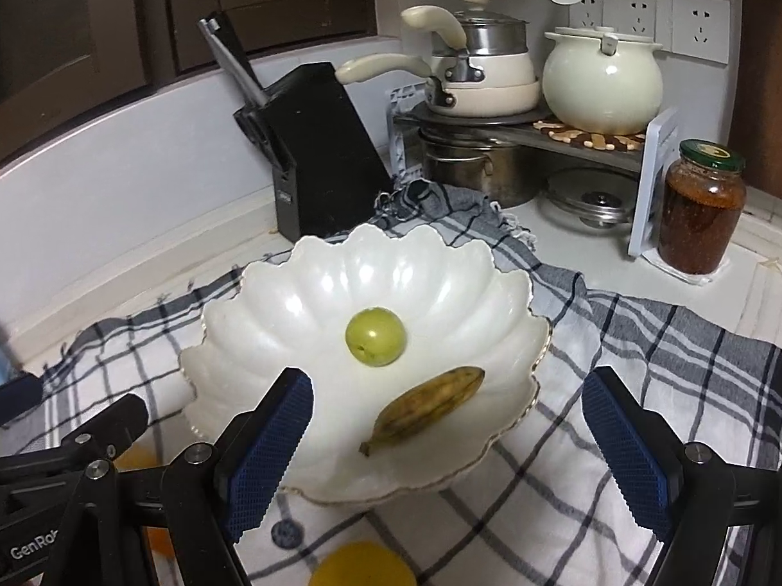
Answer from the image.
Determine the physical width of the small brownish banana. 3.0cm
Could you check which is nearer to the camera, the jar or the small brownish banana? The small brownish banana
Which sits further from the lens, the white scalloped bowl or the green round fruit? The white scalloped bowl
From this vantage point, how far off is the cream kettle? 39.8cm
